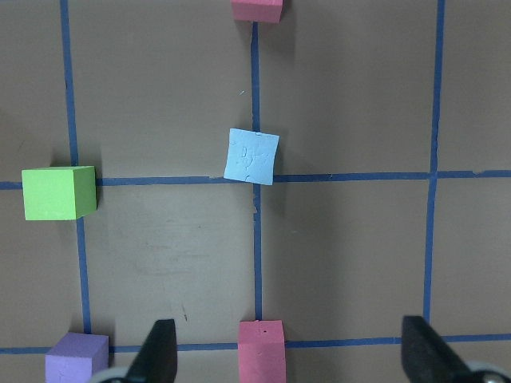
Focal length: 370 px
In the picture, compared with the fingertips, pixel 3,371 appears lower.
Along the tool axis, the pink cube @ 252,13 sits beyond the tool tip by 12.5 in.
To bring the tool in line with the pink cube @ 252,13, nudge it left.
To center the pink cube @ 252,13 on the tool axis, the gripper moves 0.8 in left and 9.5 in up.
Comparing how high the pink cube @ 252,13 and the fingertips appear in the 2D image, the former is higher.
